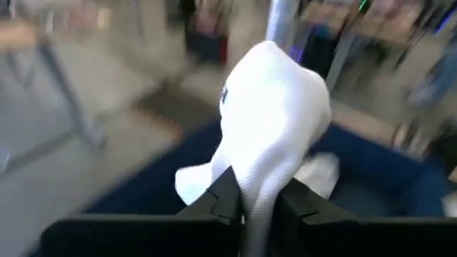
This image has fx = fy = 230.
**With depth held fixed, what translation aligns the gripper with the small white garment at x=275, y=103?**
0.7 centimetres to the right; 3.5 centimetres up

